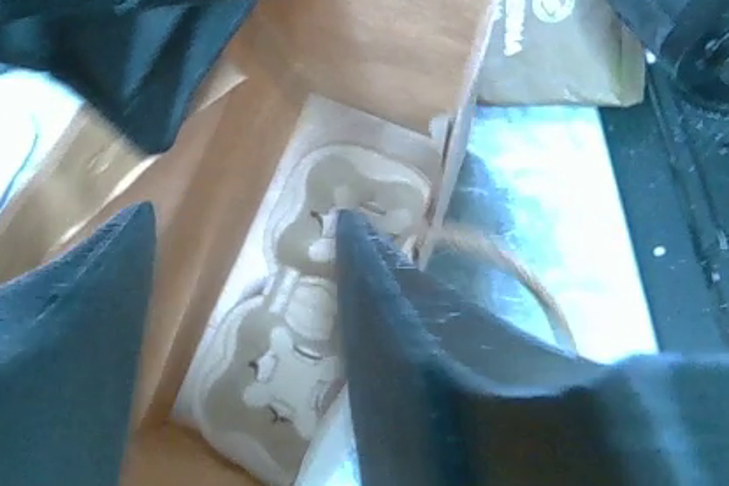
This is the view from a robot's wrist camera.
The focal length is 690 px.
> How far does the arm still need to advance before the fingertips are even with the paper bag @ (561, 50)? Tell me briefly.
The approach depth from the fingertips to the paper bag @ (561, 50) is about 0.250 m.
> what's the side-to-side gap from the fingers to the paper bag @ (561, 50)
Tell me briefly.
Relative to the jaws, the side-to-side position of the paper bag @ (561, 50) is 0.190 m right.
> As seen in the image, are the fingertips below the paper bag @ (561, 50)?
Yes.
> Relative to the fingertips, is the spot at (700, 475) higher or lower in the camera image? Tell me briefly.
The spot at (700, 475) is lower in the camera image.
